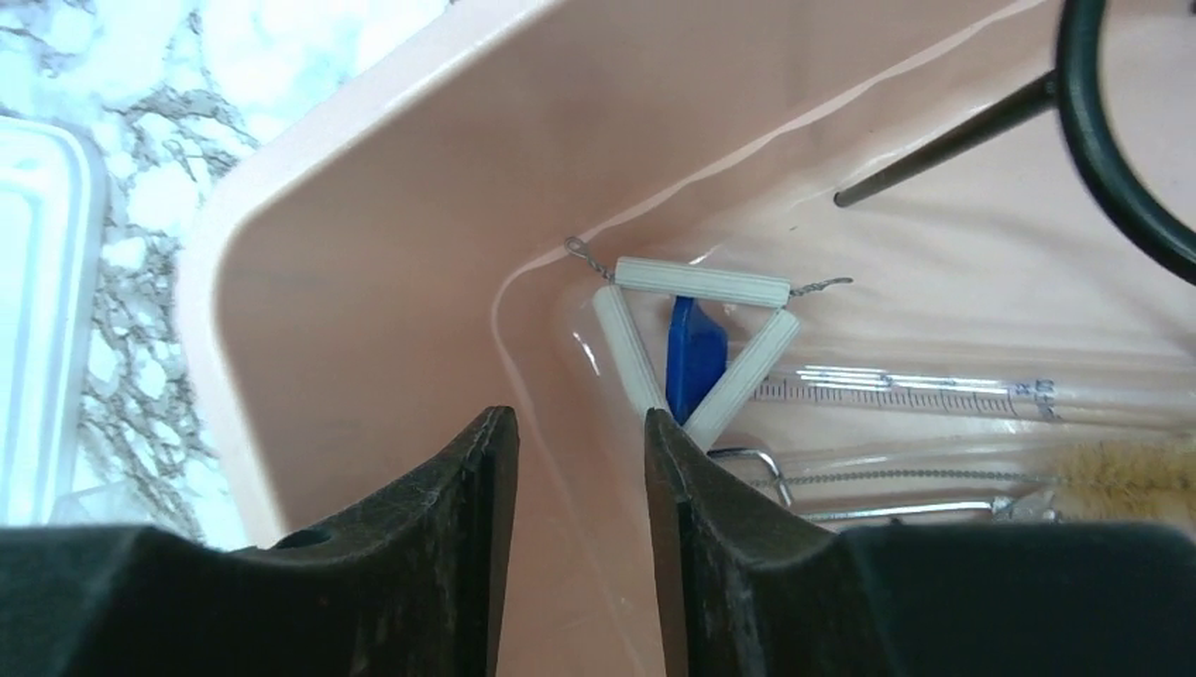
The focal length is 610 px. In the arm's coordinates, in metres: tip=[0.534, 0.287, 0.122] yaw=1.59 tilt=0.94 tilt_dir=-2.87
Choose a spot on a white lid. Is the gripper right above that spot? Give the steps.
White lid: pixel (51, 175)
Where the gripper would land: (667, 395)
Gap right in the picture ≈ -0.348 m
Gap up in the picture ≈ 0.121 m
Picture right, in the arm's axes = (cos(yaw), sin(yaw)) = (cos(1.59), sin(1.59)) = (-0.019, 1.000)
Picture up, in the arm's axes = (-sin(yaw), cos(yaw)) = (-1.000, -0.019)
Move = gap right · picture right + gap up · picture up = -0.348 · (-0.019, 1.000) + 0.121 · (-1.000, -0.019) = (-0.114, -0.350) m
Target = tip + move = (0.534, 0.287) + (-0.114, -0.350) = (0.420, -0.063) m
Distance to move = √((-0.114)² + (-0.350)²) = 0.368 m
Lined up (within 0.02 m)? 0.368 ≥ 0.02, so no
